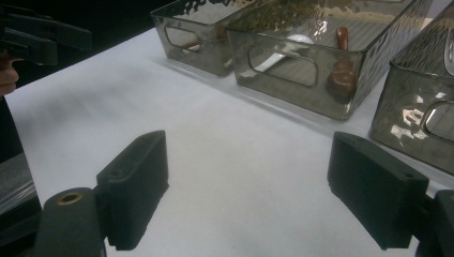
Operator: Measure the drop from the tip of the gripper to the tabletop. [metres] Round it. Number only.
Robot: 0.09
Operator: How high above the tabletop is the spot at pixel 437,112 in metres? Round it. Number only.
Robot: 0.04
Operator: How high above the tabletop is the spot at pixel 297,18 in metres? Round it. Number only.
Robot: 0.03
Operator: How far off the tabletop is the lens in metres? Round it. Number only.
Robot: 0.18
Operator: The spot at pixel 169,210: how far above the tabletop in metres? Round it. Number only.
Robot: 0.00
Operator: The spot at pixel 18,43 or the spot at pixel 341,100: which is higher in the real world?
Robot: spot at pixel 18,43
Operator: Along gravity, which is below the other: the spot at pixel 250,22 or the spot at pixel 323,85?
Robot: spot at pixel 323,85
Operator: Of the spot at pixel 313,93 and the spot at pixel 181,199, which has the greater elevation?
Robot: spot at pixel 313,93
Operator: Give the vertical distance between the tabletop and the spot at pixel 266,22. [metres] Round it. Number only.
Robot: 0.05
